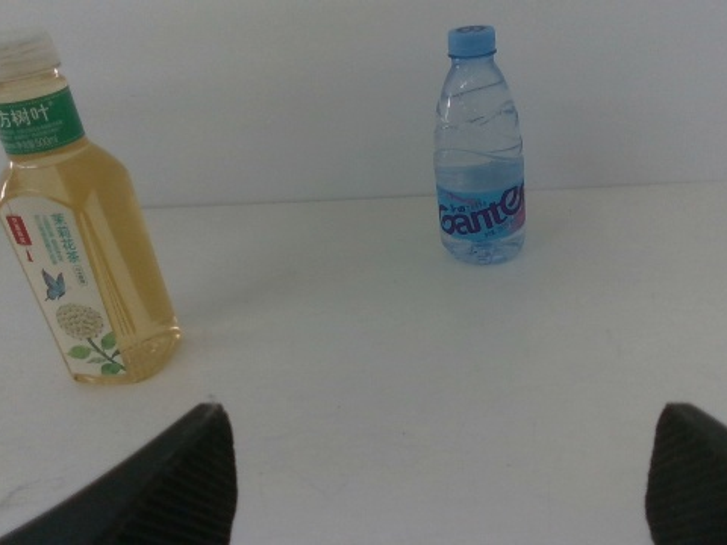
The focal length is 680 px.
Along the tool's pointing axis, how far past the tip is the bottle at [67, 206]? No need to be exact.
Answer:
Looks like 25 cm.
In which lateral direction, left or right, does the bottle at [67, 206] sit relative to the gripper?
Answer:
The answer is left.
